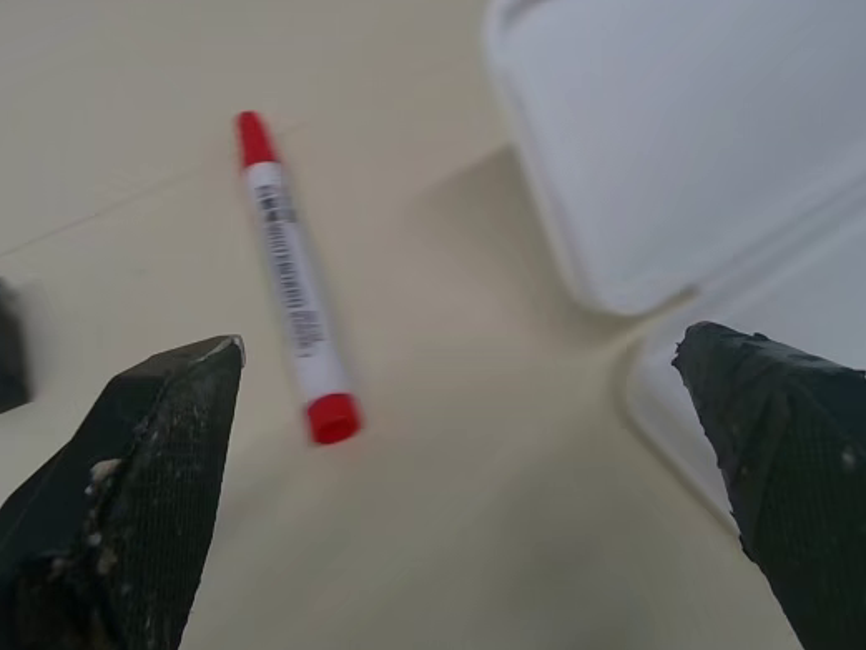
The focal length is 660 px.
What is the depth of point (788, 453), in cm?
7.5
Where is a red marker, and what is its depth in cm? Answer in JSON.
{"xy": [319, 371], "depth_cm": 17.3}
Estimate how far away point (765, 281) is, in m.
0.184
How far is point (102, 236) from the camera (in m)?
0.210
